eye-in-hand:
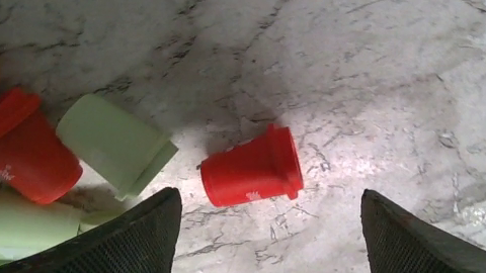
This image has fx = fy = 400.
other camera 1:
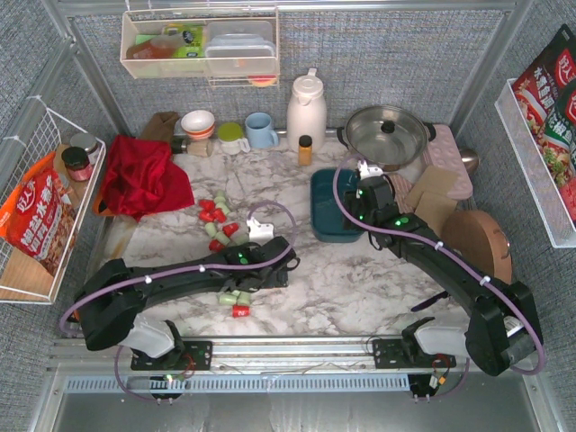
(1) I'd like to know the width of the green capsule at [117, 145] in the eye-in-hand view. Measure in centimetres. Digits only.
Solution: 3
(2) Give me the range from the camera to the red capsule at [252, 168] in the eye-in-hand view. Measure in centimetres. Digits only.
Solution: 18
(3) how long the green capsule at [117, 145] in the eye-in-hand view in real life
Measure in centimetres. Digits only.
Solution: 4
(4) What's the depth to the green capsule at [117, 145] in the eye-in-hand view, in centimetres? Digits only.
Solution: 16
